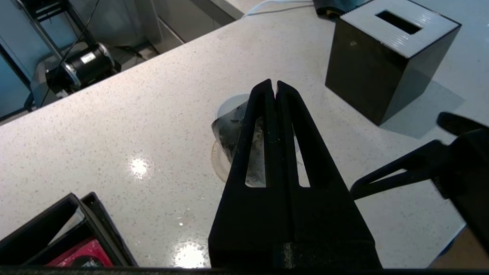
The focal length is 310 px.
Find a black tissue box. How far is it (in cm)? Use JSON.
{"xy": [390, 54], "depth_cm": 43.3}
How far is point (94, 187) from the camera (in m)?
0.473
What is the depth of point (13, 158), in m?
0.509
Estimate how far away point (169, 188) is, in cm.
46.9
